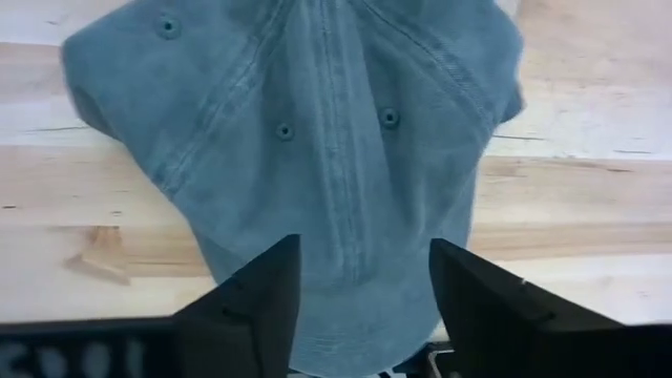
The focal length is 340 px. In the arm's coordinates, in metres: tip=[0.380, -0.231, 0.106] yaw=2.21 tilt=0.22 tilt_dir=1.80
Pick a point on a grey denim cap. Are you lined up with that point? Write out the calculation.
Grey denim cap: at (286, 137)
Spot straight below the gripper: (336, 181)
Gap right in the image ≈ -0.021 m
Gap up in the image ≈ 0.021 m
Image right, in the arm's axes = (cos(yaw), sin(yaw)) = (cos(2.21), sin(2.21)) = (-0.597, 0.803)
Image up, in the arm's axes = (-sin(yaw), cos(yaw)) = (-0.803, -0.597)
Move = gap right × image right + gap up × image up = -0.021 × (-0.597, 0.803) + 0.021 × (-0.803, -0.597) = (-0.004, -0.029) m
Goal = tip + move = (0.380, -0.231) + (-0.004, -0.029) = (0.376, -0.260) m
Distance to move = √((-0.004)² + (-0.029)²) = 0.029 m
Lined up (within 0.02 m)? 0.029 ≥ 0.02, so no
